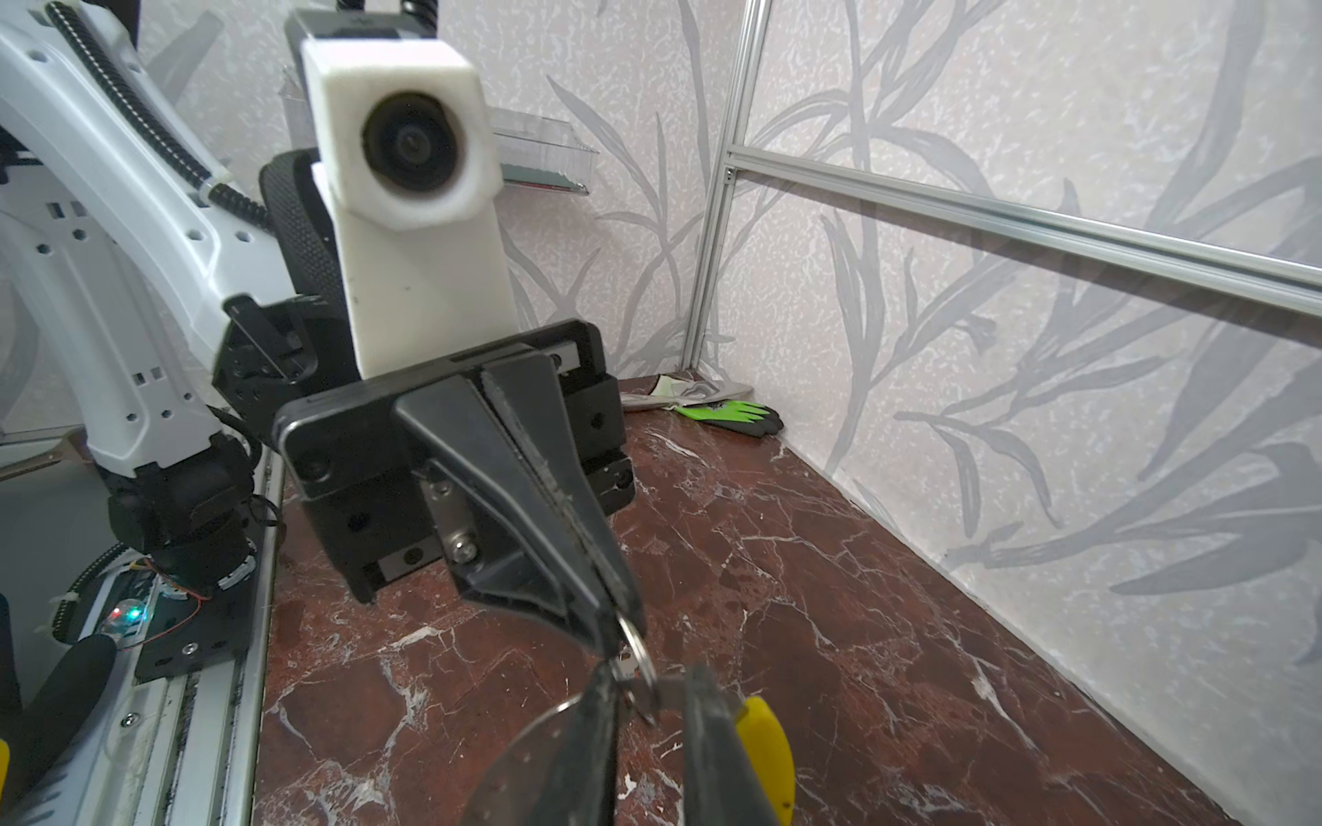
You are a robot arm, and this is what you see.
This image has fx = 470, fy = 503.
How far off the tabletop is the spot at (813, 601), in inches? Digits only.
0.0
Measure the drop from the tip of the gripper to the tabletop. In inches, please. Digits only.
12.6
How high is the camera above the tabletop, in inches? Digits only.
16.2
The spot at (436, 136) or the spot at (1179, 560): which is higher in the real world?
spot at (436, 136)
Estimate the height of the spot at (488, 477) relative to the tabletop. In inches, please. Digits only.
13.4
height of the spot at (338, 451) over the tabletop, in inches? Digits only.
13.1
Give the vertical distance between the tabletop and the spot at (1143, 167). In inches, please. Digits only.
17.3
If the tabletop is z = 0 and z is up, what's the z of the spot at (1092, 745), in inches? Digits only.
0.0
